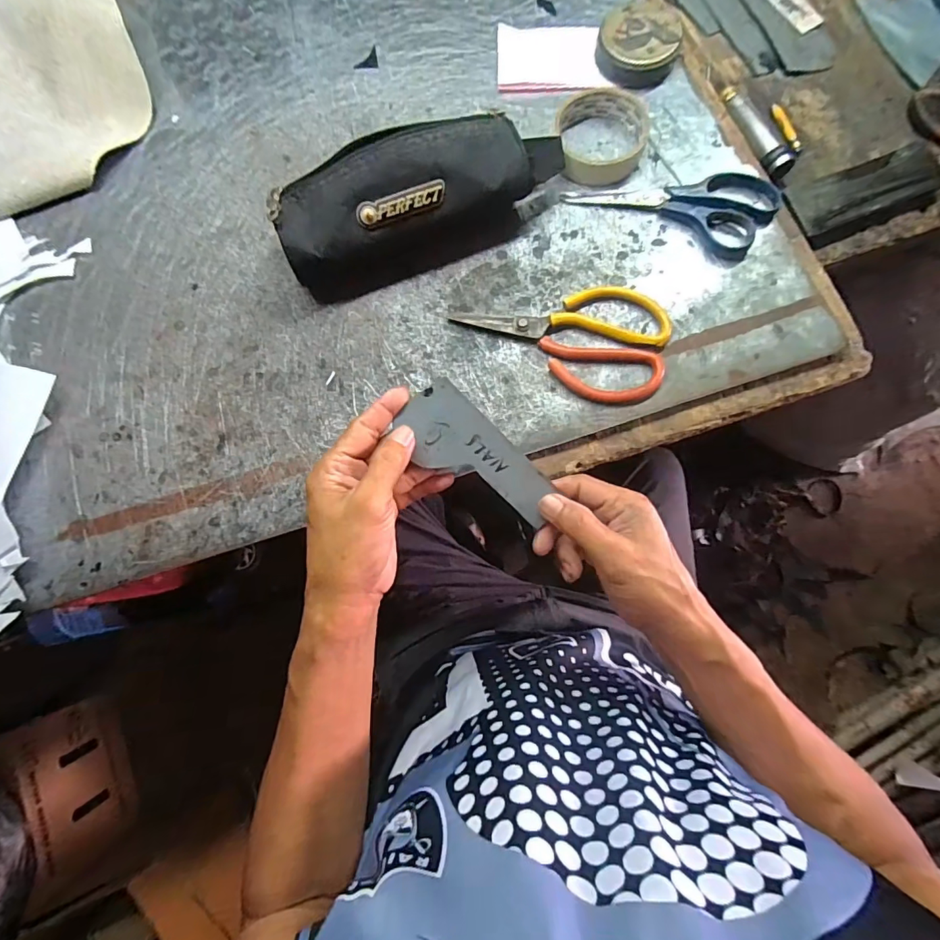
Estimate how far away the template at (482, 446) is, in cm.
32.8
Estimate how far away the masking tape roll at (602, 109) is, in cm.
42.7
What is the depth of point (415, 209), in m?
0.354
